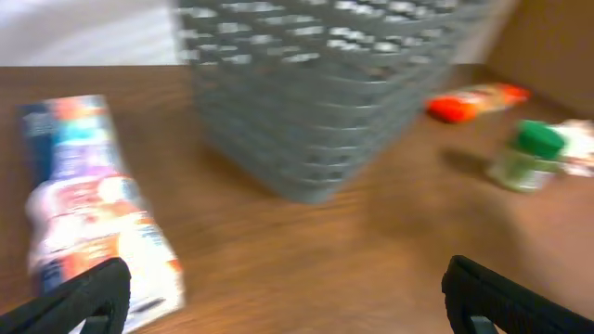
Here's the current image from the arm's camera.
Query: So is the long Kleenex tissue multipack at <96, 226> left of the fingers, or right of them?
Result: left
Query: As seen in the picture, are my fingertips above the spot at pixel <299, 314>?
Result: yep
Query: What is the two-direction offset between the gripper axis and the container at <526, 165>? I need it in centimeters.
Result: right: 31.2cm, down: 10.4cm
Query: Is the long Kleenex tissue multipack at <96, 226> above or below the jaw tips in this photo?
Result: above
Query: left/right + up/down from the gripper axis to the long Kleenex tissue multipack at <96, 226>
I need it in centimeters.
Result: left: 13.8cm, down: 5.5cm
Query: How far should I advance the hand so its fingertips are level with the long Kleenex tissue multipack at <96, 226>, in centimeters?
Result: 9.6cm
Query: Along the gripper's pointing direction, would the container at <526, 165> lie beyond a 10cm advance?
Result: yep
